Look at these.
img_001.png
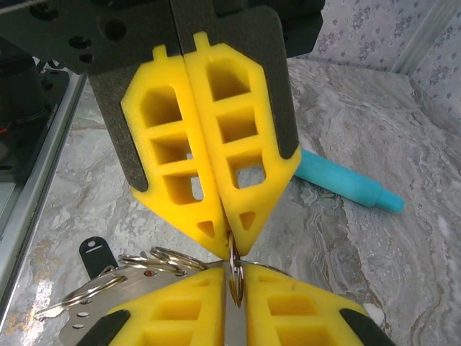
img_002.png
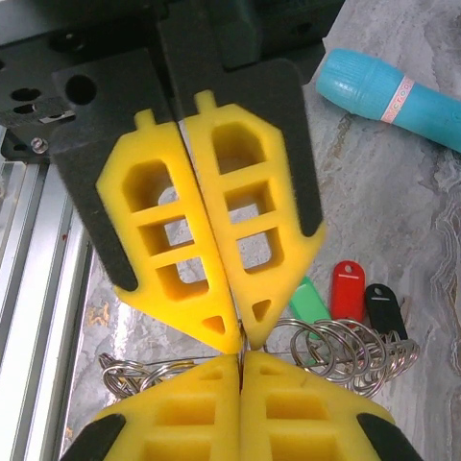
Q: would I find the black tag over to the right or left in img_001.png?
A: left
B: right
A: A
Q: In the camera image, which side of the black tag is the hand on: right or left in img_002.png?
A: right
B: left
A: B
